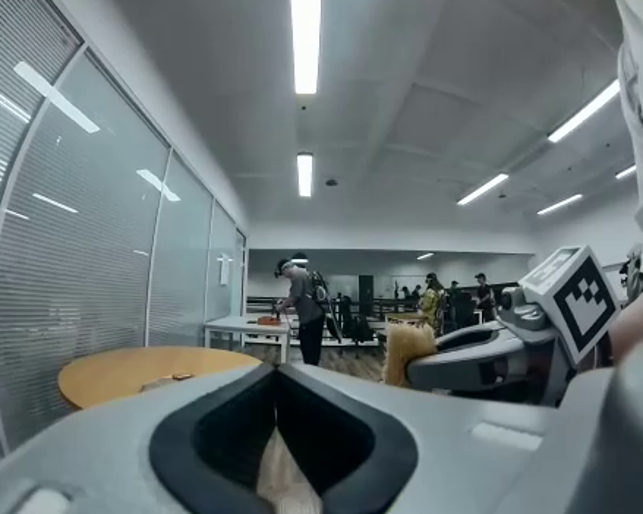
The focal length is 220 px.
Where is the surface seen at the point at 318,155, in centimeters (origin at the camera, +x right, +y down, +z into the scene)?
(-0.8, -199.4, 417.5)

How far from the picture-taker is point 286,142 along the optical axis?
3.648 meters

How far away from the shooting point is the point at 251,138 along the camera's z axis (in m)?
3.390

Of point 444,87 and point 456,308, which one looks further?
point 456,308

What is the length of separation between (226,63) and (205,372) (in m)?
3.174

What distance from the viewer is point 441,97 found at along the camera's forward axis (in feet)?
9.273

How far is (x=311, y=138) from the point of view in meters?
3.661

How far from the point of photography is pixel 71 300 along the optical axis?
0.680 metres

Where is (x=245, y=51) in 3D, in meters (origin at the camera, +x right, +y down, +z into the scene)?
(-0.755, -2.406, 1.904)

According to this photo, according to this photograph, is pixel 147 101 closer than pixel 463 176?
Yes

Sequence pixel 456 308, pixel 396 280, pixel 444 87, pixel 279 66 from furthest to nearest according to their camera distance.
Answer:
pixel 396 280, pixel 456 308, pixel 444 87, pixel 279 66

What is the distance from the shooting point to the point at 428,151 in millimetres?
4144

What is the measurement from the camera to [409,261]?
6.071 meters

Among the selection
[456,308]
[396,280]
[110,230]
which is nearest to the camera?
[110,230]

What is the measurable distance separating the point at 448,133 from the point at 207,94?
408.0 cm

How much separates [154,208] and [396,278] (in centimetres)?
571.5

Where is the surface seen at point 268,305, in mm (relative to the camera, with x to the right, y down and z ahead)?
(-1279, 1210, 5282)

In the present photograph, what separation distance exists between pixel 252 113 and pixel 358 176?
110.99 inches

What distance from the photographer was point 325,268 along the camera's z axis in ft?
18.917

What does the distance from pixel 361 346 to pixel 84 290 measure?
4947mm

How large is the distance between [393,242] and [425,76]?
343.3 cm

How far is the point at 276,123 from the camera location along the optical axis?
124.78 inches

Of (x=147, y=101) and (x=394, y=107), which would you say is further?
(x=394, y=107)
